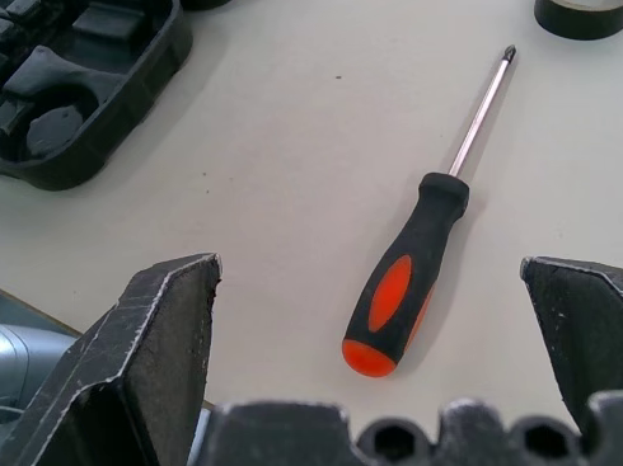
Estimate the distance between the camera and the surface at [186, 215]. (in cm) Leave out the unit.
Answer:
25.0
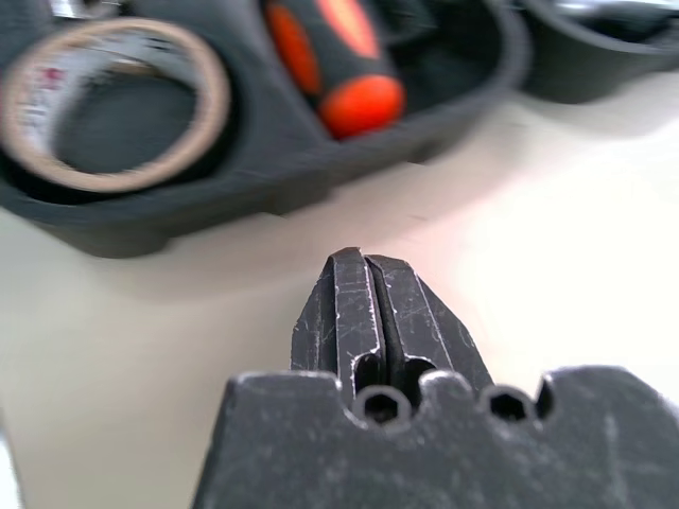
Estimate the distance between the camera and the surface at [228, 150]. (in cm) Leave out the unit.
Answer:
10.4
